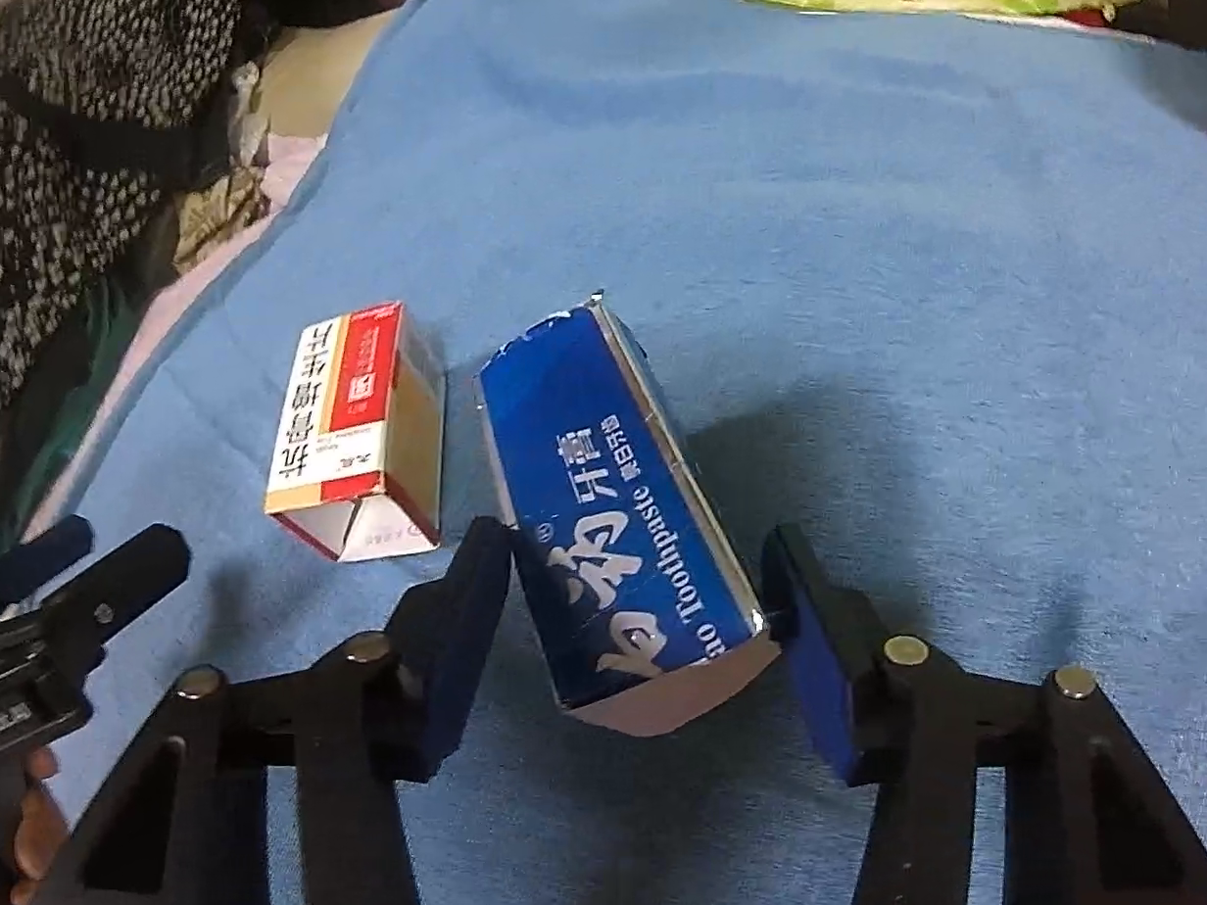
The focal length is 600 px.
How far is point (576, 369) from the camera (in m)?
0.137
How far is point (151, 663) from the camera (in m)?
0.179
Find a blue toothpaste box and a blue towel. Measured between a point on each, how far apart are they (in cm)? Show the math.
Blue toothpaste box: at (649, 622), depth ≈ 9.7 cm
Blue towel: at (959, 304), depth ≈ 18.6 cm
Offset in the image plane ≈ 12.9 cm
Depth offset = 18.6 - 9.7 = 8.9 cm
Total distance = sqrt(offset in the image plane^2 + depth offset^2) = sqrt(12.9^2 + 8.9^2) = 15.7 cm
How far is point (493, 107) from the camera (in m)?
0.395
